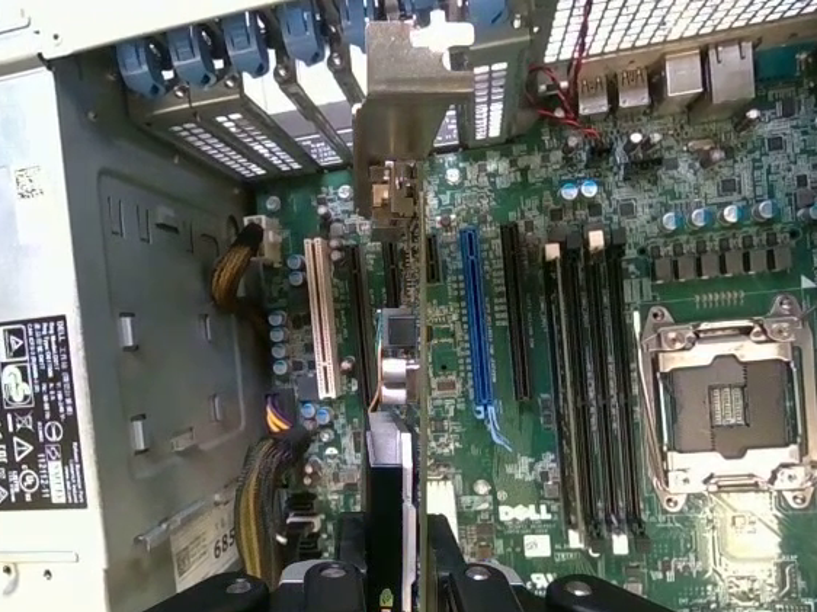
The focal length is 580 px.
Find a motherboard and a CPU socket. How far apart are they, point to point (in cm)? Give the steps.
Motherboard: pixel (611, 287), depth: about 28.3 cm
CPU socket: pixel (727, 385), depth: about 27.5 cm
Difference in the image plane: about 7.2 cm
Depth difference = 28.3 - 27.5 = 0.8 cm
Straight-line distance = sqrt(difference in the image plane^2 + depth difference^2) = sqrt(7.2^2 + 0.8^2) = 7.2 cm
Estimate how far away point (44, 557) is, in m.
0.20
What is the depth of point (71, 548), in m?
0.19
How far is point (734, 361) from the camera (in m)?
0.27
